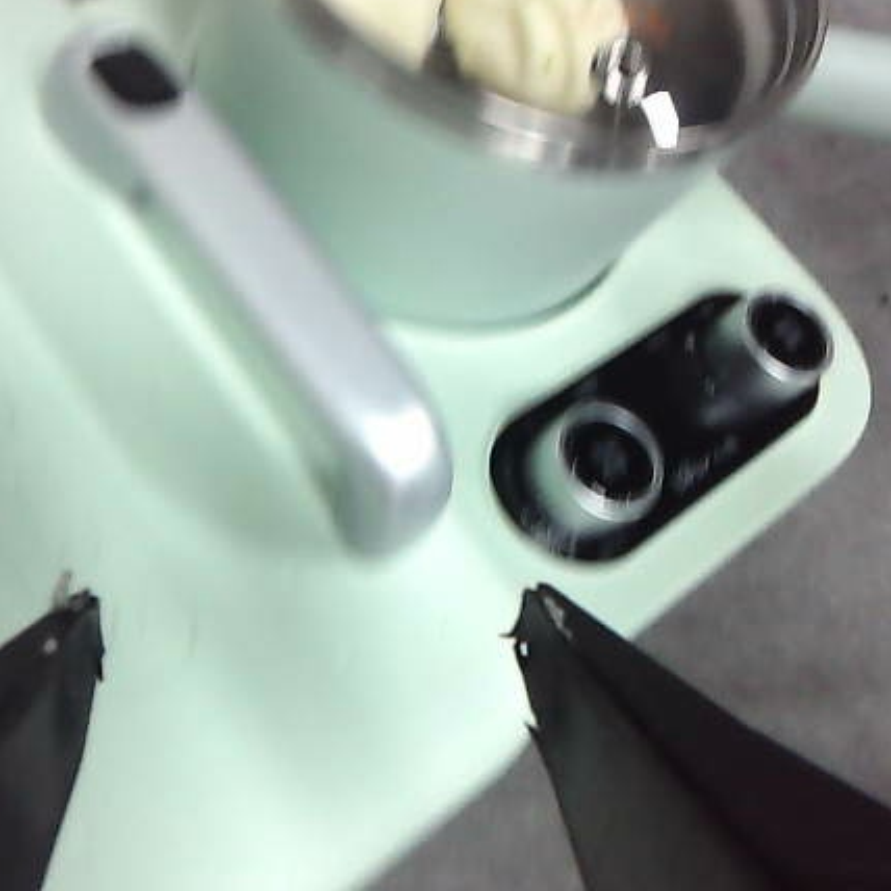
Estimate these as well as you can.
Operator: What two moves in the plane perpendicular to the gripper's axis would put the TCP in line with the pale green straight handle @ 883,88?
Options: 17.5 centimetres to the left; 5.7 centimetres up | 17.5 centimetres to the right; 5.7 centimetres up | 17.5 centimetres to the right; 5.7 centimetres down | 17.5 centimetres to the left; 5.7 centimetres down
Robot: 17.5 centimetres to the right; 5.7 centimetres up
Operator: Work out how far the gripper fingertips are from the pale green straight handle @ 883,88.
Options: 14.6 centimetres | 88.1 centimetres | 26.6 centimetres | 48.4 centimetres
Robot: 26.6 centimetres
